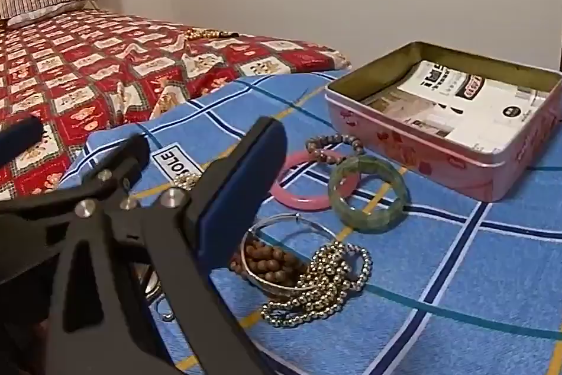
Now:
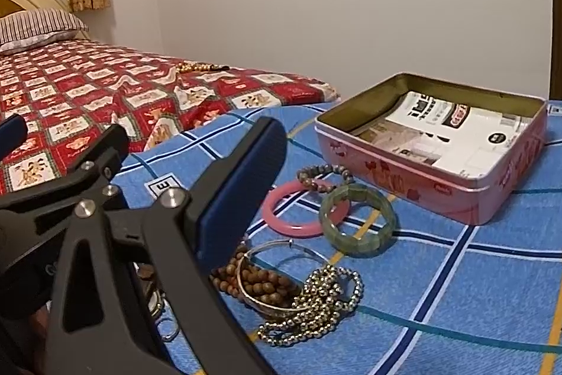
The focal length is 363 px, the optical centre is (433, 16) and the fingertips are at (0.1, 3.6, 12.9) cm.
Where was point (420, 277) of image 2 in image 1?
[431, 255]
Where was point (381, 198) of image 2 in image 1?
[392, 170]
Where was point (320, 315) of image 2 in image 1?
[326, 295]
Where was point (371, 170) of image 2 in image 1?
[383, 141]
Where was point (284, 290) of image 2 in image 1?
[289, 267]
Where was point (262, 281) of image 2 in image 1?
[267, 258]
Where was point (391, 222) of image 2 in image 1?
[403, 196]
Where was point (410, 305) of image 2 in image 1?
[420, 284]
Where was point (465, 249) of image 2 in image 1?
[478, 227]
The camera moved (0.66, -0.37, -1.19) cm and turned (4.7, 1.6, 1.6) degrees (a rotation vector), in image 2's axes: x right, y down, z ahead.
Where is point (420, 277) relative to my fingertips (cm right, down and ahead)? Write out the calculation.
Same point in image 1: (431, 255)
Lens distortion: too large to triangulate
Estimated depth ≈ 19.6 cm
Right of the camera ≈ -0.9 cm
Down from the camera ≈ 17.4 cm
Offset = (right, down, depth) - fingertips = (-0.9, 17.4, 19.6) - (0.1, 3.6, 12.9) = (-1.0, 13.8, 6.7) cm
Would closing now pinch that exact spot? no
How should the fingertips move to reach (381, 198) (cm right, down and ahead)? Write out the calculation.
Same point in image 1: (392, 170)
Lens distortion: too large to triangulate
Estimated depth ≈ 26.7 cm
Right of the camera ≈ -4.3 cm
Down from the camera ≈ 14.8 cm
Offset = (right, down, depth) - fingertips = (-4.3, 14.8, 26.7) - (0.1, 3.6, 12.9) = (-4.4, 11.2, 13.8) cm
Would closing now pinch that exact spot? no
